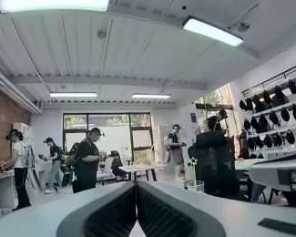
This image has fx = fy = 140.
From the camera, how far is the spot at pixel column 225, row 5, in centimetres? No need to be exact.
162 cm
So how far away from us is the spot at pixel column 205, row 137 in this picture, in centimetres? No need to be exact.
145 cm
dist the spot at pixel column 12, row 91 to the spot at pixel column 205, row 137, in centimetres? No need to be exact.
405 cm
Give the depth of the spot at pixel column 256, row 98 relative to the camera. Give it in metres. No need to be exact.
2.57 m
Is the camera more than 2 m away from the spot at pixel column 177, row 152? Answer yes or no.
yes
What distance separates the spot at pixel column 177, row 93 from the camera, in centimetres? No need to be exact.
484 cm
